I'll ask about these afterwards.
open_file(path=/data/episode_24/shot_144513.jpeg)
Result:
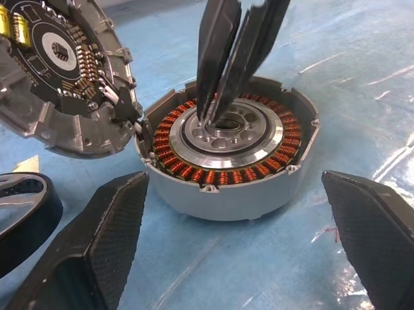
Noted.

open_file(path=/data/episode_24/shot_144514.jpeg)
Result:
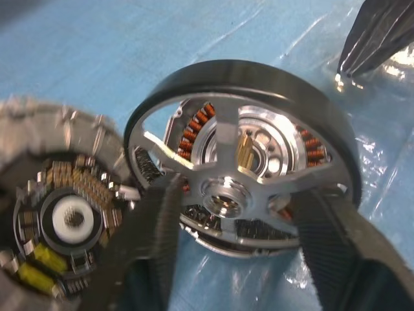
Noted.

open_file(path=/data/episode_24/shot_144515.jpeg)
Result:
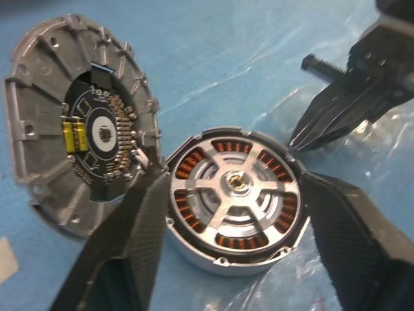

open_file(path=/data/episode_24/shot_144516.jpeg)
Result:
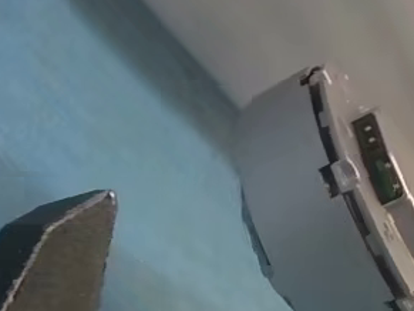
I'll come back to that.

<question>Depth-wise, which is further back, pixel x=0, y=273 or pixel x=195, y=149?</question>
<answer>pixel x=195, y=149</answer>
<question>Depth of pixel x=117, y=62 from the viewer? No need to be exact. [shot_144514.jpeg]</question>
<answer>26 cm</answer>
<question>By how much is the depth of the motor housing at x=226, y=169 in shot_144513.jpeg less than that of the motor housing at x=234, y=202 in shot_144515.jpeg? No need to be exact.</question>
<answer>4 cm</answer>
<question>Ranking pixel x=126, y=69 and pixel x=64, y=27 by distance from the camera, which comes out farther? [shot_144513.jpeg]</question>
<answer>pixel x=126, y=69</answer>
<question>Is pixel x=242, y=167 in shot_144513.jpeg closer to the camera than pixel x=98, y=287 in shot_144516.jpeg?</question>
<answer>no</answer>
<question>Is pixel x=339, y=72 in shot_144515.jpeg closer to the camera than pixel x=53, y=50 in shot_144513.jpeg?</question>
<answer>no</answer>
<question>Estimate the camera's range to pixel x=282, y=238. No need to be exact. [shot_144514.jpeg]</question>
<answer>14 cm</answer>
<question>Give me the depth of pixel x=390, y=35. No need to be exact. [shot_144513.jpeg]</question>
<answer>29 cm</answer>
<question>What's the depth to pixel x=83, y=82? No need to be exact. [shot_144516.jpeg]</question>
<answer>38 cm</answer>
